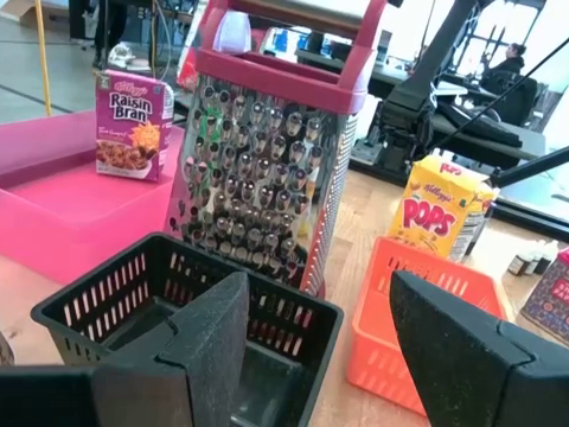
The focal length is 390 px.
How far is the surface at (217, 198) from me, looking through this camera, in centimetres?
27.6
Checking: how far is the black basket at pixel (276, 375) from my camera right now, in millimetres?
271
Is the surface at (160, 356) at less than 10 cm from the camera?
yes
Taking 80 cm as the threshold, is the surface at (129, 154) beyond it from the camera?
no
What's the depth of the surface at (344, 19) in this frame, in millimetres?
243
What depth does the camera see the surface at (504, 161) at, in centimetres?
103.3
